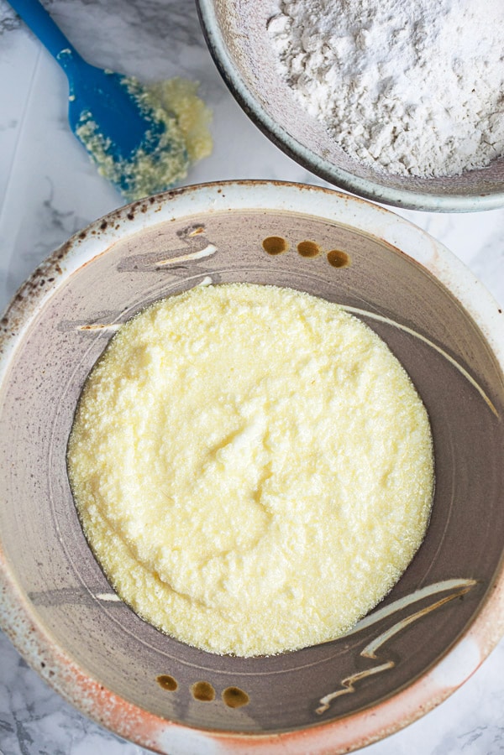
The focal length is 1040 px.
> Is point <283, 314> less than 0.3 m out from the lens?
No
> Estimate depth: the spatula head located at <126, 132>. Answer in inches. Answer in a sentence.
In this image, the depth of the spatula head located at <126, 132> is roughly 21.1 in.
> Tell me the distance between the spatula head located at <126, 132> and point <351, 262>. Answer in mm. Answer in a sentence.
The actual distance between the spatula head located at <126, 132> and point <351, 262> is close to 144 mm.
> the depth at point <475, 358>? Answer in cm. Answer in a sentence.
The camera sees point <475, 358> at a depth of 47.0 cm.
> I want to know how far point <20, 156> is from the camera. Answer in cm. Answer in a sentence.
The camera is separated from point <20, 156> by 54.3 cm.
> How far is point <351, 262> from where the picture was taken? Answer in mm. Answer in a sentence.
Point <351, 262> has a depth from the camera of 480 mm.
